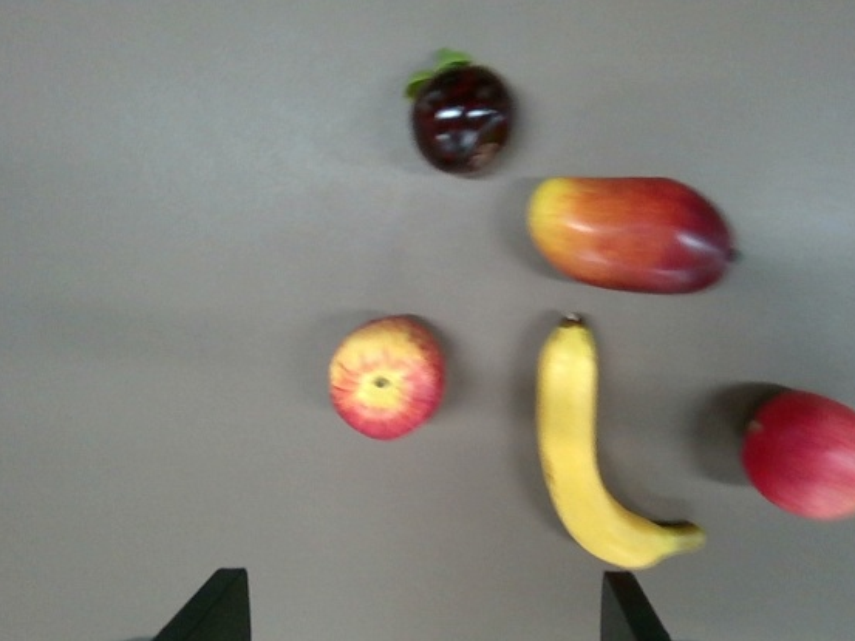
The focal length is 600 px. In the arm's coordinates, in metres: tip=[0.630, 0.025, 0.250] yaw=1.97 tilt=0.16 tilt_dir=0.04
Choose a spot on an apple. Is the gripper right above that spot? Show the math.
Apple: pixel (388, 377)
Spot straight below the gripper: (468, 376)
Gap right in the picture ≈ -0.044 m
Gap up in the picture ≈ 0.015 m
Picture right, in the arm's axes = (cos(yaw), sin(yaw)) = (cos(1.97), sin(1.97)) = (-0.389, 0.921)
Picture up, in the arm's axes = (-sin(yaw), cos(yaw)) = (-0.921, -0.389)
Move = gap right × picture right + gap up × picture up = -0.044 × (-0.389, 0.921) + 0.015 × (-0.921, -0.389) = (0.003, -0.046) m
New position = tip + move = (0.630, 0.025) + (0.003, -0.046) = (0.633, -0.021) m
Length of the move = √(0.003² + (-0.046)²) = 0.046 m
Lined up (within 0.02 m)? 0.046 ≥ 0.02, so no
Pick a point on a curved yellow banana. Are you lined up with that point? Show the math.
Curved yellow banana: pixel (589, 447)
Spot straight below the gripper: (468, 376)
Gap right in the picture ≈ 0.080 m
Gap up in the picture ≈ -0.040 m
Picture right, in the arm's axes = (cos(yaw), sin(yaw)) = (cos(1.97), sin(1.97)) = (-0.389, 0.921)
Picture up, in the arm's axes = (-sin(yaw), cos(yaw)) = (-0.921, -0.389)
Move = gap right × picture right + gap up × picture up = 0.080 × (-0.389, 0.921) + (-0.040) × (-0.921, -0.389) = (0.006, 0.089) m
New position = tip + move = (0.630, 0.025) + (0.006, 0.089) = (0.636, 0.114) m
Length of the move = √(0.006² + 0.089²) = 0.089 m
Lined up (within 0.02 m)? 0.089 ≥ 0.02, so no
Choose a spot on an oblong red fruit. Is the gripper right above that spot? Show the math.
Oblong red fruit: pixel (631, 234)
Spot straight below the gripper: (468, 376)
Gap right in the picture ≈ 0.095 m
Gap up in the picture ≈ 0.096 m
Picture right, in the arm's axes = (cos(yaw), sin(yaw)) = (cos(1.97), sin(1.97)) = (-0.389, 0.921)
Picture up, in the arm's axes = (-sin(yaw), cos(yaw)) = (-0.921, -0.389)
Move = gap right × picture right + gap up × picture up = 0.095 × (-0.389, 0.921) + 0.096 × (-0.921, -0.389) = (-0.125, 0.050) m
New position = tip + move = (0.630, 0.025) + (-0.125, 0.050) = (0.505, 0.075) m
Length of the move = √((-0.125)² + 0.050²) = 0.135 m
Lined up (within 0.02 m)? 0.135 ≥ 0.02, so no
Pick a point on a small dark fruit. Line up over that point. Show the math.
Small dark fruit: pixel (461, 116)
Spot straight below the gripper: (468, 376)
Gap right in the picture ≈ 0.001 m
Gap up in the picture ≈ 0.160 m
Picture right, in the arm's axes = (cos(yaw), sin(yaw)) = (cos(1.97), sin(1.97)) = (-0.389, 0.921)
Picture up, in the arm's axes = (-sin(yaw), cos(yaw)) = (-0.921, -0.389)
Move = gap right × picture right + gap up × picture up = 0.001 × (-0.389, 0.921) + 0.160 × (-0.921, -0.389) = (-0.148, -0.061) m
New position = tip + move = (0.630, 0.025) + (-0.148, -0.061) = (0.482, -0.036) m
Length of the move = √((-0.148)² + (-0.061)²) = 0.160 m
Already lined up (within 0.02 m)? 0.160 ≥ 0.02, so no
